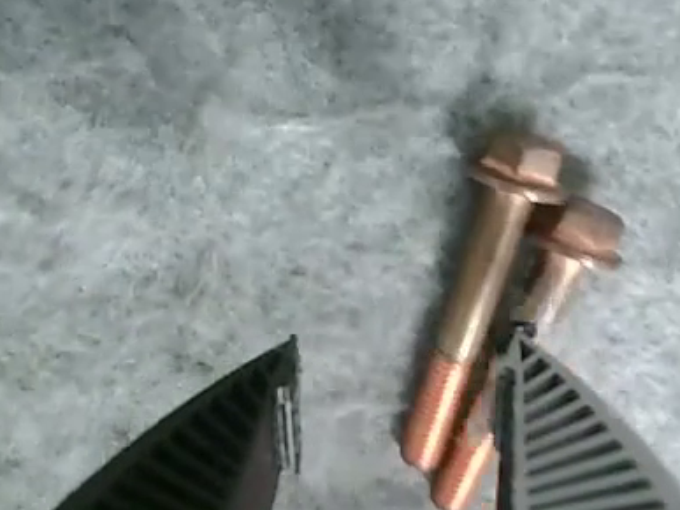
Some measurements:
Q: distance from camera to point (x=318, y=366)? Answer in centimetres. No need to be exact. Say it as you would aloud.
A: Seventeen centimetres
Q: For this image, determine the depth of point (x=322, y=185). Answer in centimetres. No need to be exact. Say it as you would aloud.
A: Sixteen centimetres
Q: i need the depth for point (x=181, y=382)
Answer in centimetres. No need to be exact. Say it as you would aloud.
A: Seventeen centimetres
Q: At what distance from the camera does point (x=322, y=479) appear? Answer in centimetres. No need to be exact. Say it as you would aloud.
A: Eighteen centimetres
